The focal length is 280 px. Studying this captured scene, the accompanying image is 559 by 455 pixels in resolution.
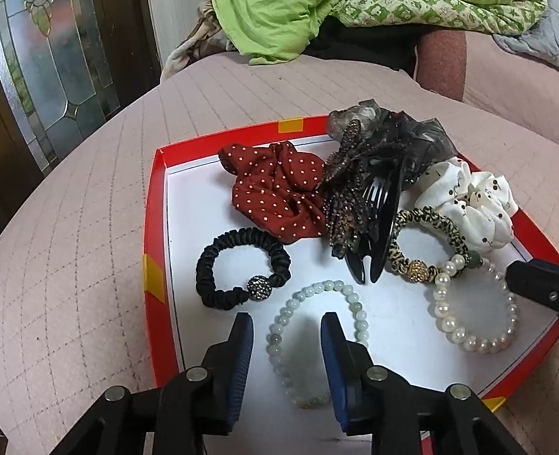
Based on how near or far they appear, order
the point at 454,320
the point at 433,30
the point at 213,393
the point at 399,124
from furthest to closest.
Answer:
1. the point at 433,30
2. the point at 399,124
3. the point at 454,320
4. the point at 213,393

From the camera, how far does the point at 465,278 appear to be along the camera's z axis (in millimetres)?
151

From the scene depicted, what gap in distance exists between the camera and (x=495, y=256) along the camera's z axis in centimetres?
16.4

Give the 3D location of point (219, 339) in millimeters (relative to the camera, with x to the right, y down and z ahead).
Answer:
(-32, 59, 135)

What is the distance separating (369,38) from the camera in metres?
0.495

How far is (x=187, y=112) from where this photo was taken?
14.40 inches

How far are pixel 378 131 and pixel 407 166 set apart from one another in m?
0.040

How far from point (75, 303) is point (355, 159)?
0.209m

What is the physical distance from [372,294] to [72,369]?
19.5 centimetres

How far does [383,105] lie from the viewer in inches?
14.56

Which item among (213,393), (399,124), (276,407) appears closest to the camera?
(213,393)

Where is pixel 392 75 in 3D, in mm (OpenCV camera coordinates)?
(231, -323, 483)

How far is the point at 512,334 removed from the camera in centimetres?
12.0

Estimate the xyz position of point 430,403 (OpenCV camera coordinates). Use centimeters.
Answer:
(4.5, 5.1, 6.1)

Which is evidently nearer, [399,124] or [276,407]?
[276,407]

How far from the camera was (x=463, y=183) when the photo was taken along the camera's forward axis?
17.0 centimetres

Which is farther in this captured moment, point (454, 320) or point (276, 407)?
point (454, 320)

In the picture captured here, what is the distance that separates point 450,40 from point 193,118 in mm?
559

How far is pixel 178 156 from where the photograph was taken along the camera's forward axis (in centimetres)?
23.4

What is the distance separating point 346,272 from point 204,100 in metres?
0.362

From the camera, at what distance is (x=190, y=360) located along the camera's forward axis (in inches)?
5.05

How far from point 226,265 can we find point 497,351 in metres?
0.179

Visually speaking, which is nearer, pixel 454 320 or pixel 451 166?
pixel 454 320
